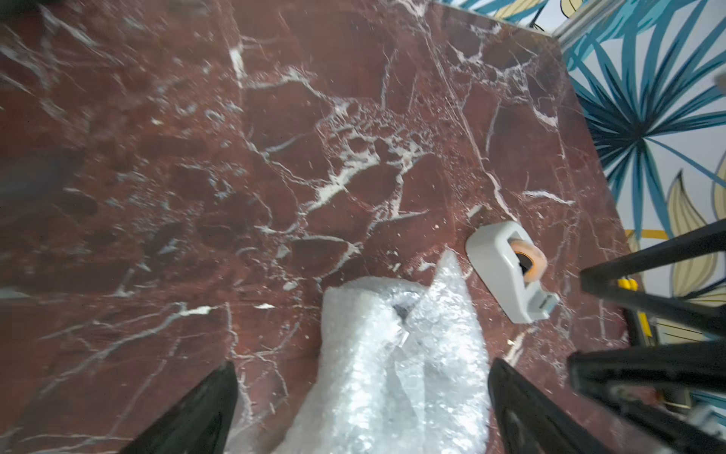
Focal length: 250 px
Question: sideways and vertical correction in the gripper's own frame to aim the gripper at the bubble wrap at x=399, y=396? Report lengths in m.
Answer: right by 0.025, down by 0.080

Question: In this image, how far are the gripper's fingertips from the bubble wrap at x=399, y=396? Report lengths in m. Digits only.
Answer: 0.092

